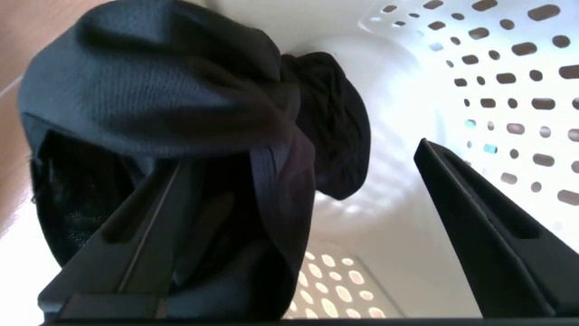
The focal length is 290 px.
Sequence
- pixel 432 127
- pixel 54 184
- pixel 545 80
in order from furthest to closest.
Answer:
pixel 432 127 → pixel 545 80 → pixel 54 184

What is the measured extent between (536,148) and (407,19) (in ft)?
0.719

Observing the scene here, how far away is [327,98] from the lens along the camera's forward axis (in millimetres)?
425

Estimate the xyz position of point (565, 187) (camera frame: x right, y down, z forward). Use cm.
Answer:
(30.7, 3.0, 32.6)

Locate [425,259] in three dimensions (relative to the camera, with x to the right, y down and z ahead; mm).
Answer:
(193, 139, 416)

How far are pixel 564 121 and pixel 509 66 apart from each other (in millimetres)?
80

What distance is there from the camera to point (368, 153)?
48.0 cm

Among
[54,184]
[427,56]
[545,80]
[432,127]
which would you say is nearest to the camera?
[54,184]

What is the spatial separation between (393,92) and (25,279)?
0.636 m

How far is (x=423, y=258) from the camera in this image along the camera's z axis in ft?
1.372

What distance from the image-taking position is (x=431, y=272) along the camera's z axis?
0.398 meters

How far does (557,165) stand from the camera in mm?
331

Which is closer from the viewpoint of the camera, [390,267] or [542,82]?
[542,82]

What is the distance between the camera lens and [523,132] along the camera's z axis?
36.0 cm

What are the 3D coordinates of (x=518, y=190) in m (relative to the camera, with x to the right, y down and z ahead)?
(0.294, 0.038, 0.375)

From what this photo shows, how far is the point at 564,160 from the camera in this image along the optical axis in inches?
12.71

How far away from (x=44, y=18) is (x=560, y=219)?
26.45 inches

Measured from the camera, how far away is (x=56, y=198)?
17.7 cm

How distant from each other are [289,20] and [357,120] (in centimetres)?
17.9

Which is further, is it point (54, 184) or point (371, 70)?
point (371, 70)

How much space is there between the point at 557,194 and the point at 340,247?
0.276 meters

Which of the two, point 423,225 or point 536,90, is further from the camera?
point 423,225

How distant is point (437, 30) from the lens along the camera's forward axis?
1.163ft
